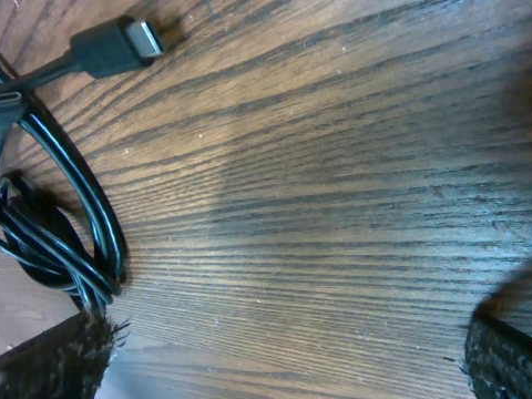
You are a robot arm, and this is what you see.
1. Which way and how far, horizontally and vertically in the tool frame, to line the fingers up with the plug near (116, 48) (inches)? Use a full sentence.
It's 1.8 inches to the left and 2.7 inches up in the gripper's frame.
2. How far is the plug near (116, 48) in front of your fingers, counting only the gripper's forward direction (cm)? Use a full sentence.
Projected onto the approach axis, the distance from the fingertips to the plug near (116, 48) comes to 3.0 centimeters.
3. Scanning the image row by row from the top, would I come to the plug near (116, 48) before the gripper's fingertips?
Yes.
